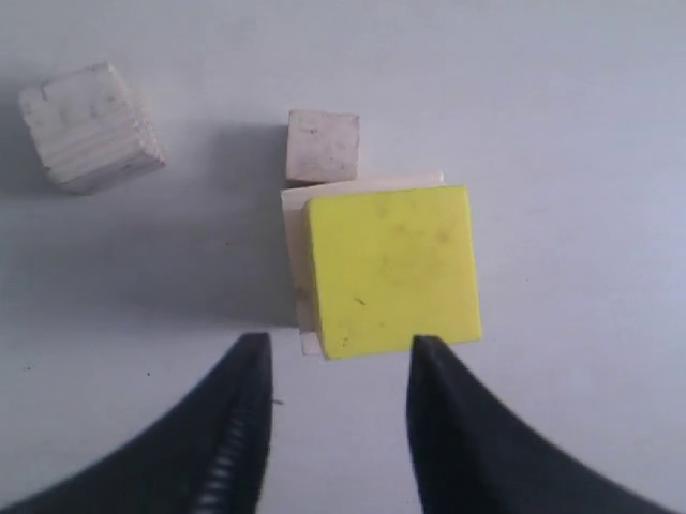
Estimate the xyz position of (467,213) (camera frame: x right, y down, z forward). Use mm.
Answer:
(47, -7, 195)

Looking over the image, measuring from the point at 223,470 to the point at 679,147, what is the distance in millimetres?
377

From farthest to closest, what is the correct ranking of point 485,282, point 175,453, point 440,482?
point 485,282
point 440,482
point 175,453

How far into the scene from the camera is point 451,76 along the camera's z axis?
0.336 meters

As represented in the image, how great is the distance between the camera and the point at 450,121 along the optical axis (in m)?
0.336

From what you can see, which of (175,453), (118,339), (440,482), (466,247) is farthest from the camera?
(118,339)

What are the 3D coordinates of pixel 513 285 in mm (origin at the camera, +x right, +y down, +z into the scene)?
(112, 34, 341)

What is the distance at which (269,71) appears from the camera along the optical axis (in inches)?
12.80

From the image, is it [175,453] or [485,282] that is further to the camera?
[485,282]

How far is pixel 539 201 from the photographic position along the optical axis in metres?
0.343

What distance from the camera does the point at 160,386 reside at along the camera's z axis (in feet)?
1.050

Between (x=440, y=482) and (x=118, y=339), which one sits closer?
(x=440, y=482)

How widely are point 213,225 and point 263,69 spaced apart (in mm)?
101

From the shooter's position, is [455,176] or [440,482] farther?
[455,176]

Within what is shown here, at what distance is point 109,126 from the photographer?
0.269 m

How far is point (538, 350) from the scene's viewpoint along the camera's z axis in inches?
13.50

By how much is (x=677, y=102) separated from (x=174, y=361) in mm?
363

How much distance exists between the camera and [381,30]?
33.2 cm

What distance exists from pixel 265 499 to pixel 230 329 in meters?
0.106

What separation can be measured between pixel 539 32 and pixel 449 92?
2.77 inches

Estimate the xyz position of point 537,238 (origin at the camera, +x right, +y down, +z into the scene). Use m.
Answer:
(0.127, 0.003, 0.343)

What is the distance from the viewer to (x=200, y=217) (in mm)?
322

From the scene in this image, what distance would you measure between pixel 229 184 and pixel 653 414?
0.313m
